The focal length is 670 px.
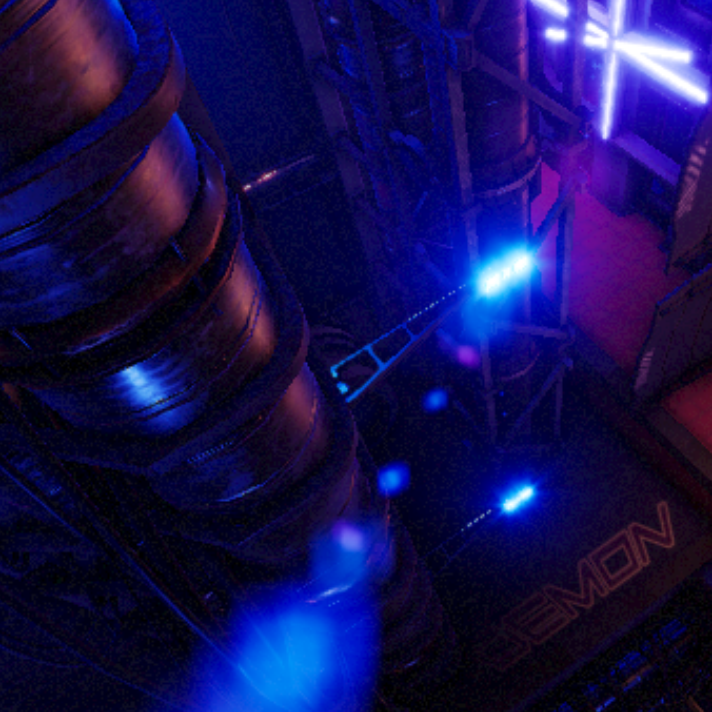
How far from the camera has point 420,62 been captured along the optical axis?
11.3 metres

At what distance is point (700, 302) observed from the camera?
42.9 ft

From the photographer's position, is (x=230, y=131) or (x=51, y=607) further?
(x=230, y=131)

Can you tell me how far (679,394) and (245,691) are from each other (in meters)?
12.1

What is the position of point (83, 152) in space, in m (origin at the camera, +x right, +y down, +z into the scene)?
(-1.11, -0.81, 3.01)

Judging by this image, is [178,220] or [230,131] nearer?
[178,220]

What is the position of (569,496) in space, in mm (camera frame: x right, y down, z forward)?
(5564, 3682, 16752)

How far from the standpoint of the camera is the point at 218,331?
4334mm

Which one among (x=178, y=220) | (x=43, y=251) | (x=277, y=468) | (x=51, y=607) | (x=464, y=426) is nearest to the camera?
(x=43, y=251)

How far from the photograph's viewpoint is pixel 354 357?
901cm

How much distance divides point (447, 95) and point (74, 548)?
651cm

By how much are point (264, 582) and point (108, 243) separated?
454 centimetres

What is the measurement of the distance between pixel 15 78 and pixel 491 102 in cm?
731

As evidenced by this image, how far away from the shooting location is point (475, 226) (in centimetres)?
1029

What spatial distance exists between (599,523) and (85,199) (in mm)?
15526

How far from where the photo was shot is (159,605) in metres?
9.00

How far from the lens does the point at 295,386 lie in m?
5.40

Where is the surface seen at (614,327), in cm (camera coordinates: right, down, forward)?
(665, -66, 1697)

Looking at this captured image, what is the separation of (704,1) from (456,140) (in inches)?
354

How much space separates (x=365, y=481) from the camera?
7.58m

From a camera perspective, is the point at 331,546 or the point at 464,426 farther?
the point at 464,426

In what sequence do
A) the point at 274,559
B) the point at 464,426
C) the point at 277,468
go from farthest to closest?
1. the point at 464,426
2. the point at 274,559
3. the point at 277,468

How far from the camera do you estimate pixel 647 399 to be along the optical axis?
15.2 m
